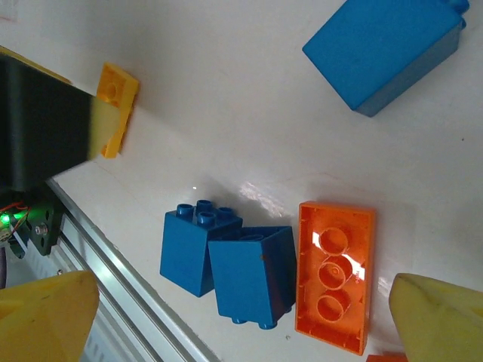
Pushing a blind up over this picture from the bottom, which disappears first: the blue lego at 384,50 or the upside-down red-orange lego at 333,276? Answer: the upside-down red-orange lego
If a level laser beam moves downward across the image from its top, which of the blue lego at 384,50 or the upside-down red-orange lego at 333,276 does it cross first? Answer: the blue lego
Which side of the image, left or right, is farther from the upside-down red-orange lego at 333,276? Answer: left
